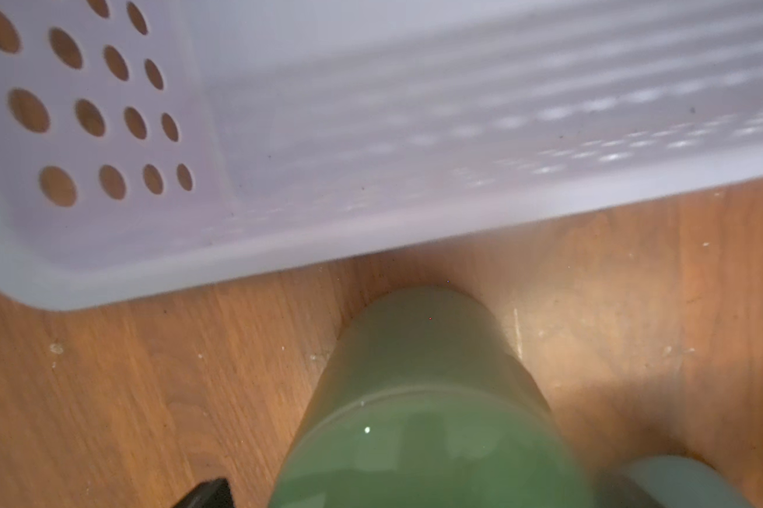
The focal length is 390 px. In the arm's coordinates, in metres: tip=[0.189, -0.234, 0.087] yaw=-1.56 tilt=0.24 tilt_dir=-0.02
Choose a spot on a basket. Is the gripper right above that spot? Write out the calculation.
Basket: pixel (185, 96)
Going straight down, the gripper lands at: (417, 487)
Offset right in the image ≈ -0.082 m
Offset up in the image ≈ 0.094 m
Image right, in the arm's axes = (cos(yaw), sin(yaw)) = (cos(-1.56), sin(-1.56)) = (0.011, -1.000)
Image up, in the arm's axes = (-sin(yaw), cos(yaw)) = (1.000, 0.011)
Move = offset right * image right + offset up * image up = -0.082 * (0.011, -1.000) + 0.094 * (1.000, 0.011) = (0.093, 0.083) m
Goal = tip + move = (0.189, -0.234) + (0.093, 0.083) = (0.282, -0.151) m
Length of the move = sqrt(0.093^2 + 0.083^2) = 0.125 m
Lined up (within 0.02 m)? 0.125 >= 0.02, so no
